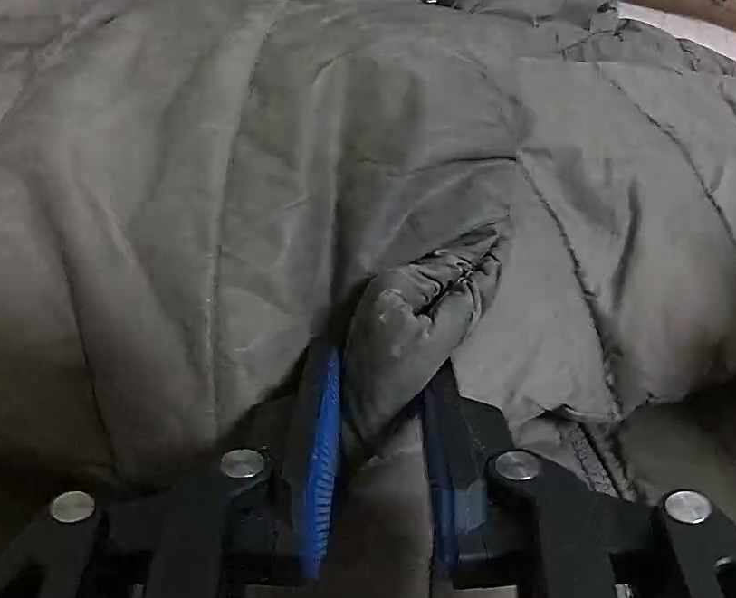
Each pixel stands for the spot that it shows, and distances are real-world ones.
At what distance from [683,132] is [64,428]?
24.5cm

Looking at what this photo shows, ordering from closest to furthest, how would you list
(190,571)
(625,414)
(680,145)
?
(190,571) < (625,414) < (680,145)

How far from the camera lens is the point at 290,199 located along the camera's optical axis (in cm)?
12.3

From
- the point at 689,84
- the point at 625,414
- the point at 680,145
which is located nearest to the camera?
the point at 625,414

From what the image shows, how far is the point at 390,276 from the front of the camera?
118mm

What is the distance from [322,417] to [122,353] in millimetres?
48

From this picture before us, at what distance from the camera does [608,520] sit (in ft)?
0.233

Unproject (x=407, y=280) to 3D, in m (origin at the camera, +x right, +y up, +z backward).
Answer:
(0.008, 0.004, -0.118)

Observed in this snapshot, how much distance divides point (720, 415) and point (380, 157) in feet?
0.470

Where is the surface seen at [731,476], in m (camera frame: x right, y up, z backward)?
(0.115, -0.062, -0.146)

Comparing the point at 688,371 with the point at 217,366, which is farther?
the point at 688,371

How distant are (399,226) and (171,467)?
74mm

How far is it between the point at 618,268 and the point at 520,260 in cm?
3.5

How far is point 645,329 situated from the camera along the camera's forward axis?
15.3cm

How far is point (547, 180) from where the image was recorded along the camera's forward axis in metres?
0.178

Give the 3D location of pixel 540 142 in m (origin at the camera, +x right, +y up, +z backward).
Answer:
(0.060, 0.053, -0.182)

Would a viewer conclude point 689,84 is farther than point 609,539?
Yes

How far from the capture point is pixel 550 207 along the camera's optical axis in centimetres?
17.3

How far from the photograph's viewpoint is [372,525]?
0.120m

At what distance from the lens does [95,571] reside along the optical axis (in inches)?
2.43

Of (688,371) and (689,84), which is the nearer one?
(688,371)

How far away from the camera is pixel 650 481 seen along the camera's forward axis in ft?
0.473

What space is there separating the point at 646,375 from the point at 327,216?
0.343 ft
